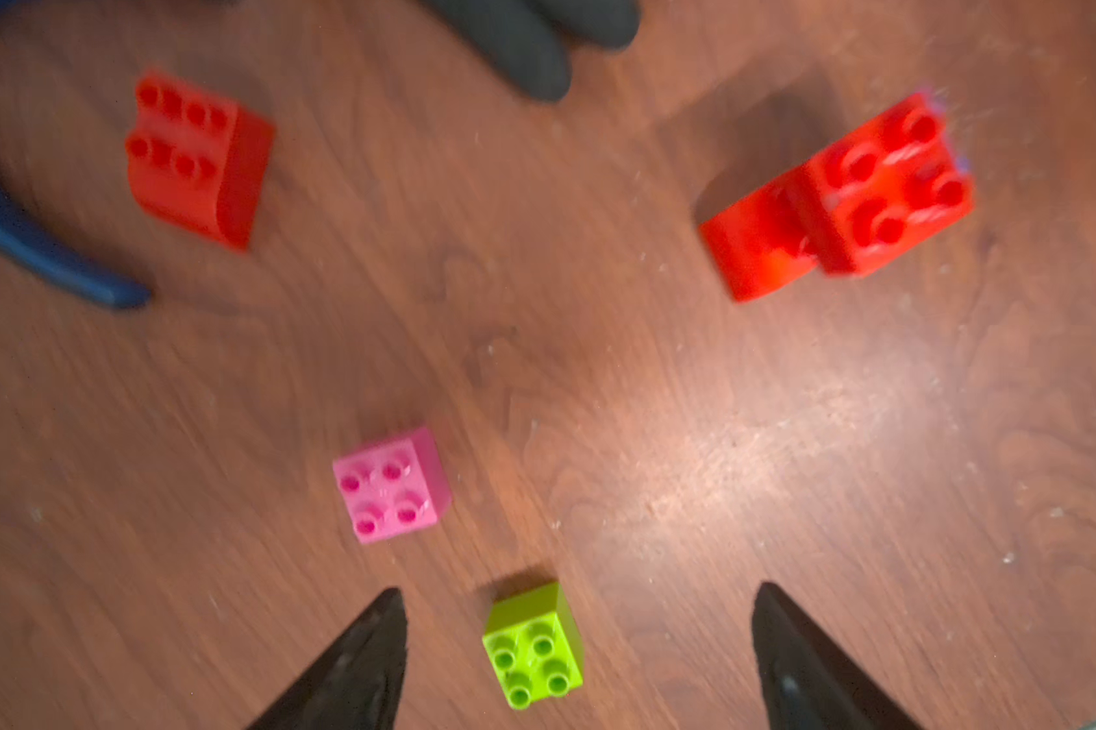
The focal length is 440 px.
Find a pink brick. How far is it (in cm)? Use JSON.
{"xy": [391, 479], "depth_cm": 16.0}
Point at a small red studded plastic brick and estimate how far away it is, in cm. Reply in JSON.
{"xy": [197, 144], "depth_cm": 14.8}
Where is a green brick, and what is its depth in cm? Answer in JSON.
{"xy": [534, 644], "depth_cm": 17.0}
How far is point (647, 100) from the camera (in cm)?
16.3
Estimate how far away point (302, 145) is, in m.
0.165
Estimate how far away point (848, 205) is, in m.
0.116
